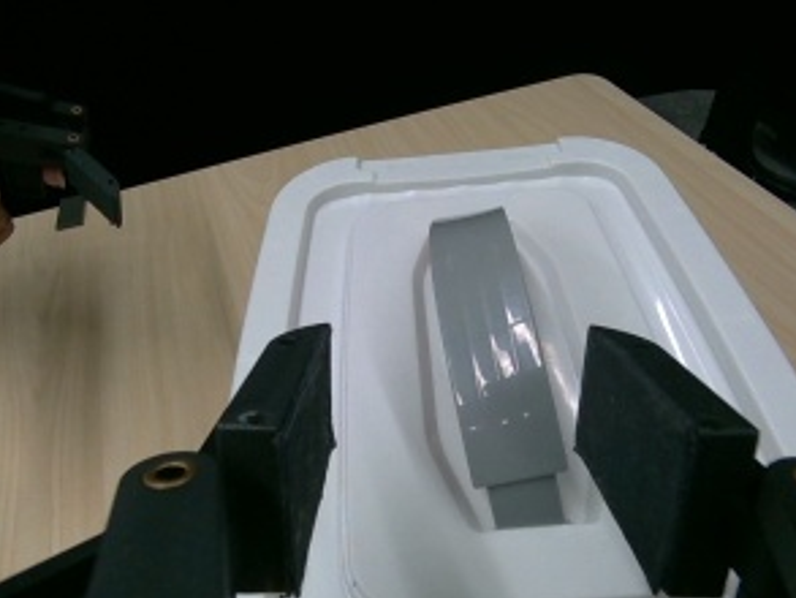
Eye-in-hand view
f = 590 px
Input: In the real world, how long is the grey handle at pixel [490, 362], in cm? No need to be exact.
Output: My estimate is 9cm.
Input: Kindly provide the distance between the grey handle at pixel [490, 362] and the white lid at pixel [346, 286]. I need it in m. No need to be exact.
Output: It comes to 0.08m.
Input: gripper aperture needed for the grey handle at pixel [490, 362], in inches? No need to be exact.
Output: Roughly 1in.
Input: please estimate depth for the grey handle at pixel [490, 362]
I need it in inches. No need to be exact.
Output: Roughly 6in from the viewpoint.
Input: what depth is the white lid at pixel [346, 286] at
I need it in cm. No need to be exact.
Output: Depth: 22cm.
